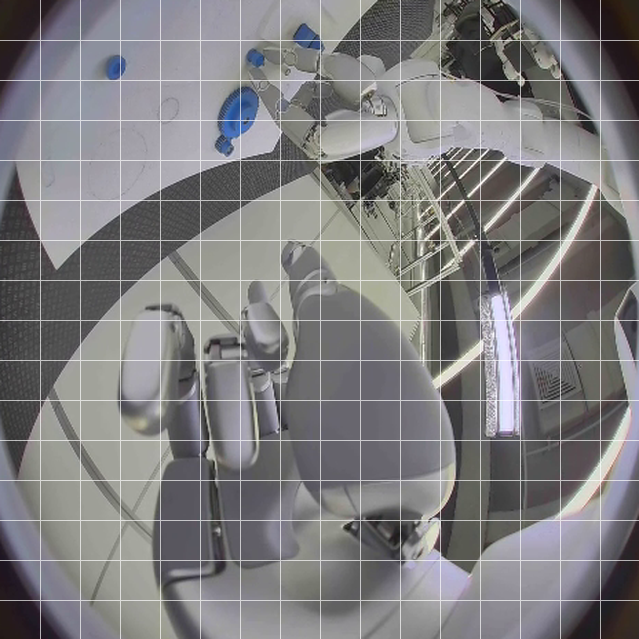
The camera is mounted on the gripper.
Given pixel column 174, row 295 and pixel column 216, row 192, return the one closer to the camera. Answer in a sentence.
Pixel column 216, row 192 is in front.
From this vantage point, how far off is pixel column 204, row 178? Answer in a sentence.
It's roughly 21.4 centimeters from the lens.
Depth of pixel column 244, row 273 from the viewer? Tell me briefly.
98.0 centimeters or so.
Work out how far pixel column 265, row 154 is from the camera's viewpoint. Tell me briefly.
Maybe 30.0 centimeters.
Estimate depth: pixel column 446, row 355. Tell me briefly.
Around 196.5 centimeters.
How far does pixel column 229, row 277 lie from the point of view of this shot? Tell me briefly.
About 94.5 centimeters from the camera.
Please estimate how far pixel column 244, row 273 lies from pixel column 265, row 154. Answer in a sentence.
It comes to 75.3 centimeters.
